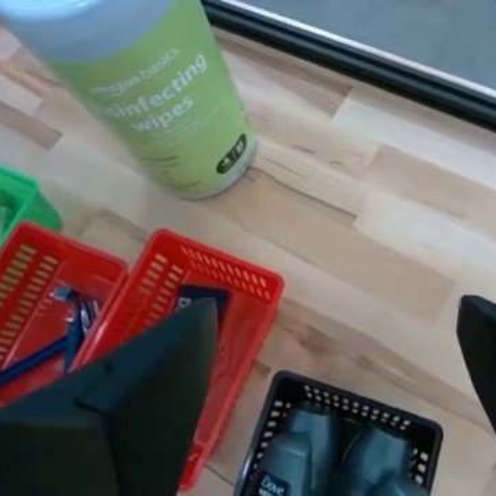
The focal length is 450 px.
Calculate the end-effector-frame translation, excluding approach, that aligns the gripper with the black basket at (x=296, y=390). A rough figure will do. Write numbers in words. Left by two centimetres; down by fifteen centimetres
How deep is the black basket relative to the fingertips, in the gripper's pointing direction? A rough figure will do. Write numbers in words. Sixteen centimetres
